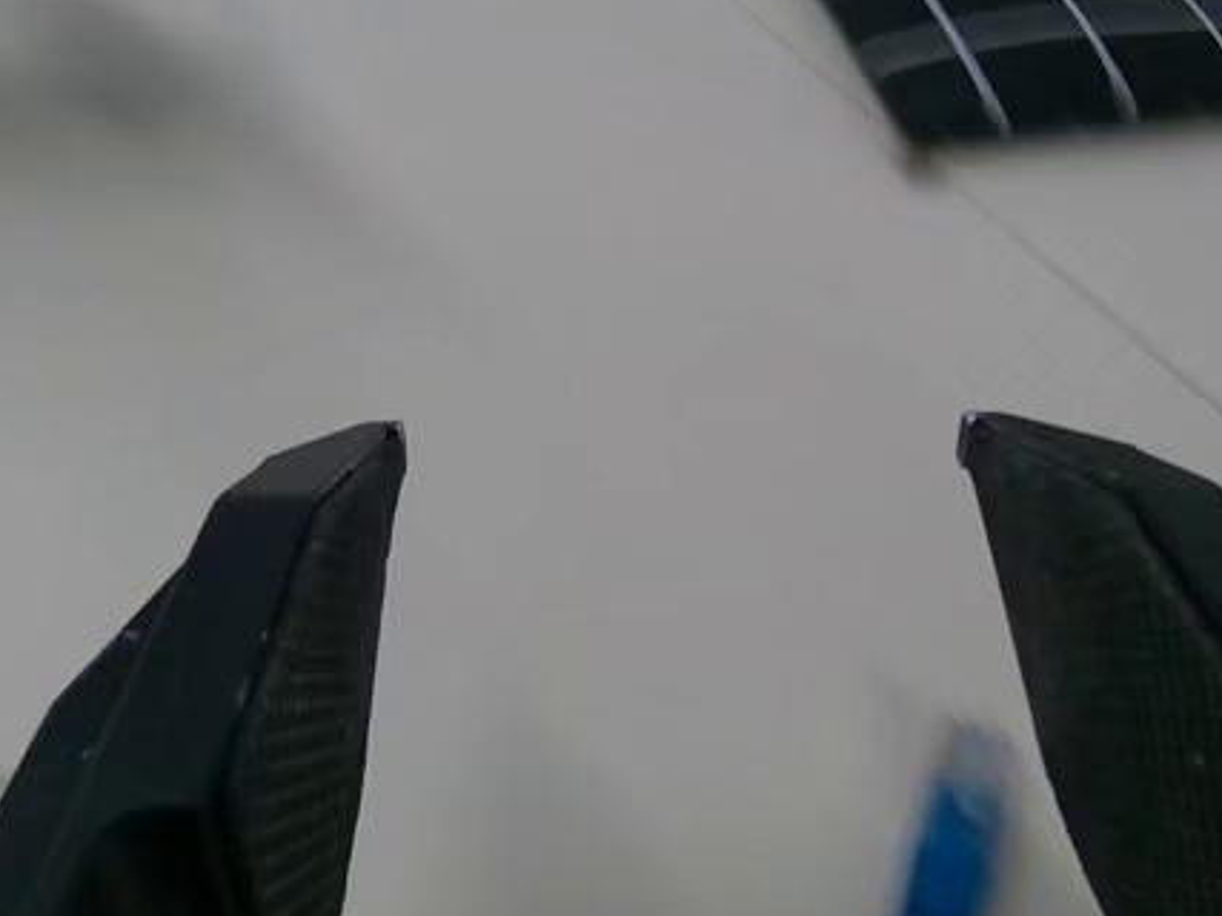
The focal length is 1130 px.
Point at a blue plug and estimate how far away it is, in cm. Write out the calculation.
Position in the image: (951, 883)
Opposite edges: (907, 874), (988, 895)
Apparent size = sqrt((988 - 907)^2 + (895 - 874)^2) = 84 px
True size ≈ 1.2 cm
Distance from the camera = focal length * true size / apparent size = 1130 * 1.2 / 84 = 16.1 cm
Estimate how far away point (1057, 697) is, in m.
0.08
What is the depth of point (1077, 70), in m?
0.29
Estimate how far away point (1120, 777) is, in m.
0.07
